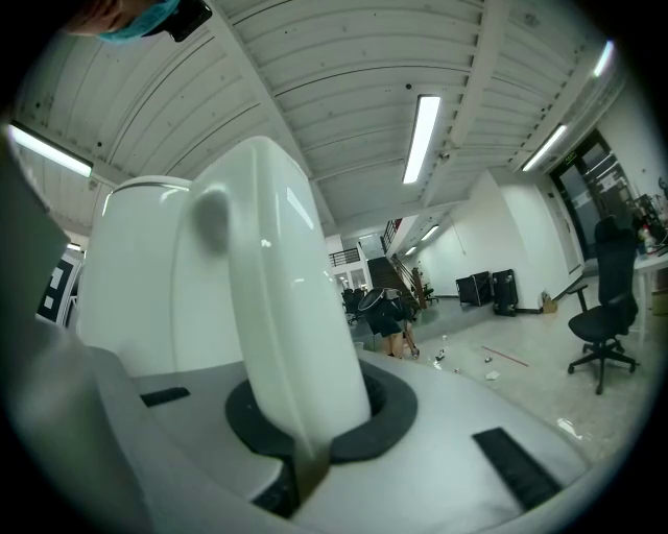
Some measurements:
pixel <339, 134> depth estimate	1.35 metres.
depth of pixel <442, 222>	3.86 metres.
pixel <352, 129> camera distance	1.31 metres.
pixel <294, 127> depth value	1.19 metres.
